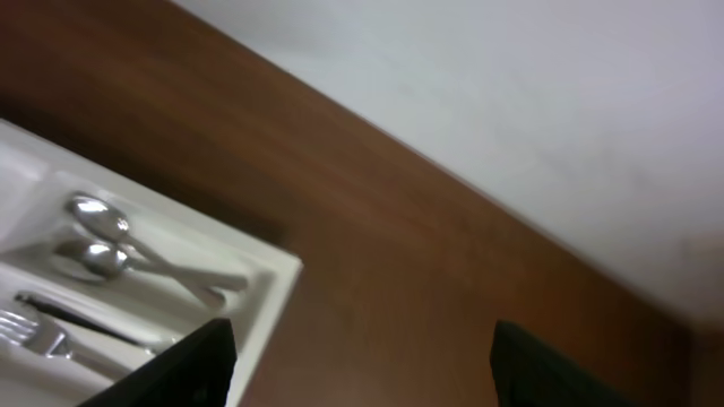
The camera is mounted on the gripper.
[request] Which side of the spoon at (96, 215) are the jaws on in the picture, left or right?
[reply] Right
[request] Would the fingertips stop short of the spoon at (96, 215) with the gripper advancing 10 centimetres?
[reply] Yes
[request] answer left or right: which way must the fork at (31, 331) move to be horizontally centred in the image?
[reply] Right
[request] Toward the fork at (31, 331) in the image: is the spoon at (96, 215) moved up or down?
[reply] Down
